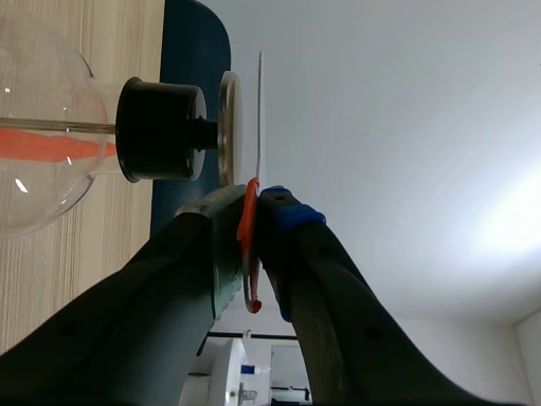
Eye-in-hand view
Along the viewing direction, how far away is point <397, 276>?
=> roughly 2.020m
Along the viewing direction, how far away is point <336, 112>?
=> roughly 1.191m
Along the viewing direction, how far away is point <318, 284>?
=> roughly 0.079m
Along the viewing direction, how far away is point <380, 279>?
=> roughly 2.062m
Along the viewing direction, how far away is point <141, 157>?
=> roughly 0.142m
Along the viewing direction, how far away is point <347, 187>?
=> roughly 1.474m
